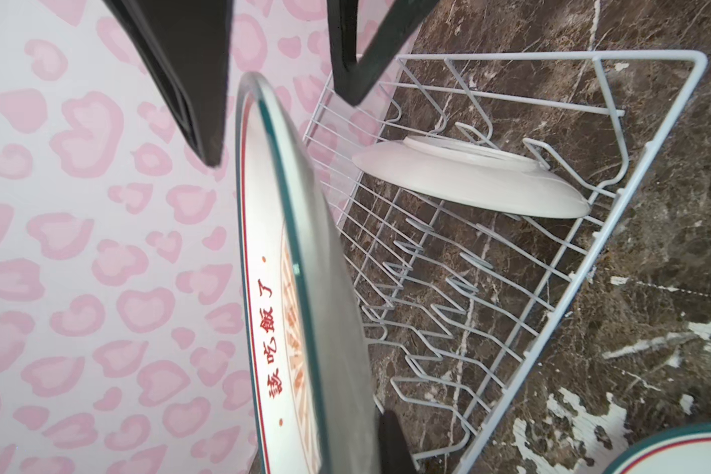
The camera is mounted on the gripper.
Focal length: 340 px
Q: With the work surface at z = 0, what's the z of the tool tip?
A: The fingertips are 25.5 cm off the work surface.
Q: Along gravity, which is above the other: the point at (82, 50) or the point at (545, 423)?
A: The one that's higher is the point at (82, 50).
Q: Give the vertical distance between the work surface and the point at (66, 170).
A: Measured up from the work surface, the point at (66, 170) is at 37.3 cm.
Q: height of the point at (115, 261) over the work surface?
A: Measured up from the work surface, the point at (115, 261) is at 29.3 cm.
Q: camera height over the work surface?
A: The lens's height over the work surface is 32.6 cm.
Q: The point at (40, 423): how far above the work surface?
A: Measured up from the work surface, the point at (40, 423) is at 31.2 cm.
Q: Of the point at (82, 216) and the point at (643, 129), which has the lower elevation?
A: The one that's lower is the point at (643, 129).
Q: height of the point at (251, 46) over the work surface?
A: Relative to the work surface, the height of the point at (251, 46) is 22.9 cm.
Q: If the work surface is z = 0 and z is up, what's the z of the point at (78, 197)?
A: Measured up from the work surface, the point at (78, 197) is at 35.4 cm.
